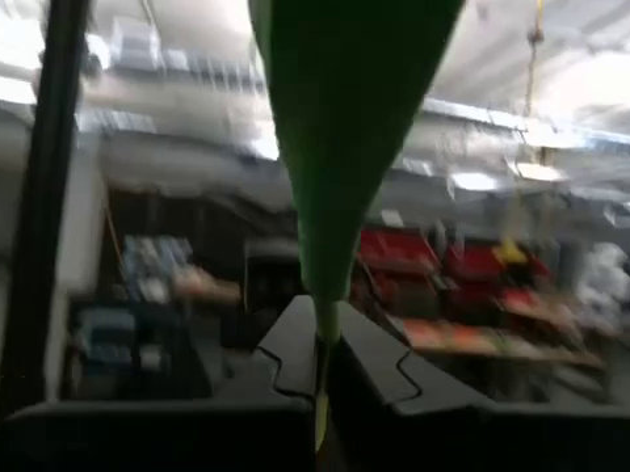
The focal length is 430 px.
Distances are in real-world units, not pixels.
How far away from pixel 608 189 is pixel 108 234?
5.097 meters

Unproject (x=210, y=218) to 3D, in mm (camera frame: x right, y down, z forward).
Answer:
(-1059, -179, 4225)

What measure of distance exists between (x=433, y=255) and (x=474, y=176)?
0.976 m

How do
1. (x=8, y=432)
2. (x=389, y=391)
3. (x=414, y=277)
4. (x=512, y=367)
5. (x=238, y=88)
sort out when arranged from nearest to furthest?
(x=8, y=432)
(x=389, y=391)
(x=512, y=367)
(x=238, y=88)
(x=414, y=277)

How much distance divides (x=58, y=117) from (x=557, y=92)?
439.9 cm

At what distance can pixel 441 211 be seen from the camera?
471.7cm

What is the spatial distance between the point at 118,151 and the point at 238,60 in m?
1.634

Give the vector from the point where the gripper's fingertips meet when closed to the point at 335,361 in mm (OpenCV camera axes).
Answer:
(3, 5, -26)

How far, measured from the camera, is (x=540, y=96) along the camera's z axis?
4.005 metres

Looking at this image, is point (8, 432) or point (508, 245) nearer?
point (8, 432)

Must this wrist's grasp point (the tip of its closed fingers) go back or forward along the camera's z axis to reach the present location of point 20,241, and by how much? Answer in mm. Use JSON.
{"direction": "forward", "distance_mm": 306}

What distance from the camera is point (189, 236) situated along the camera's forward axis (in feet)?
13.710

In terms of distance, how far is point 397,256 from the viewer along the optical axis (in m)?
4.430

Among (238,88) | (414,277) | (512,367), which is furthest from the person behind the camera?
(414,277)

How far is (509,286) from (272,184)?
2635mm

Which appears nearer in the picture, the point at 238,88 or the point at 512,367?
the point at 512,367

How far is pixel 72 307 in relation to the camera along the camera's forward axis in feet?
7.311

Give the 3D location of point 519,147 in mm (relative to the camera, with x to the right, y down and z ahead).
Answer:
(2135, -933, 4658)

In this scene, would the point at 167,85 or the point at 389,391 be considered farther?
the point at 167,85

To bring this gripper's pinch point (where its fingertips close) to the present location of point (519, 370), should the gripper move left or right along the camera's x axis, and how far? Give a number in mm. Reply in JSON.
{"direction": "right", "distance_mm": 1640}

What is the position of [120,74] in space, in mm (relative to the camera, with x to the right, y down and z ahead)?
(-1777, -1478, 3721)

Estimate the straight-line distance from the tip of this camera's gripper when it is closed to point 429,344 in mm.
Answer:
2979

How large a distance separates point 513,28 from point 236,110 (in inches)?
94.65

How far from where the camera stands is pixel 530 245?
14.878 feet

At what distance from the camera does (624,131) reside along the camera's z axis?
4.306 m

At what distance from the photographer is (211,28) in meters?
3.378

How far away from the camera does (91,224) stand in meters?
4.294
